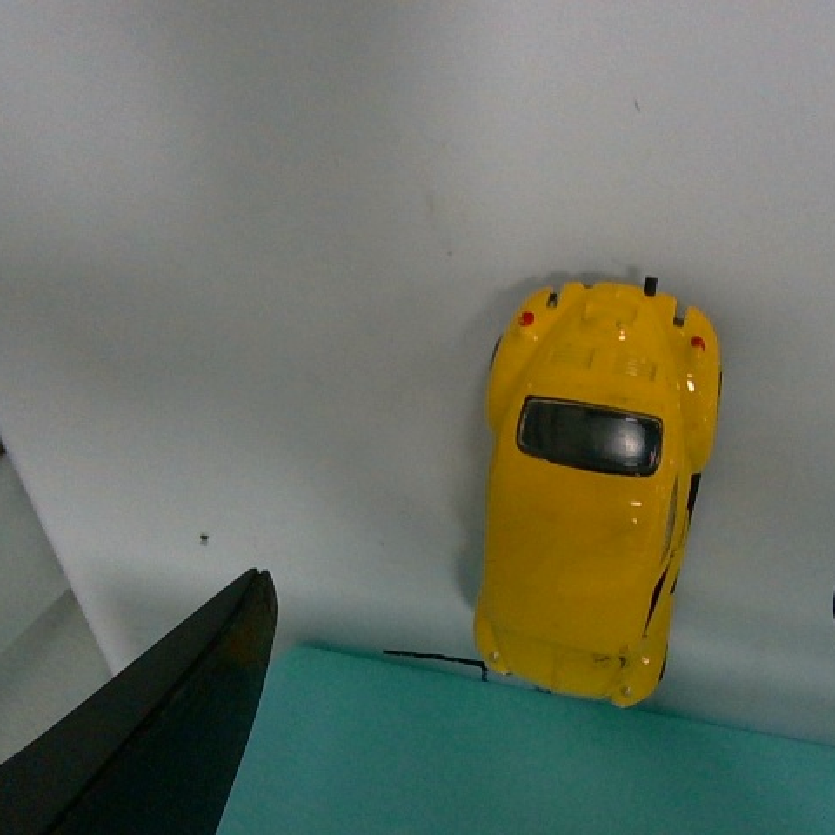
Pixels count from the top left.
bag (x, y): not found
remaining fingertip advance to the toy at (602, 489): 2.9 cm
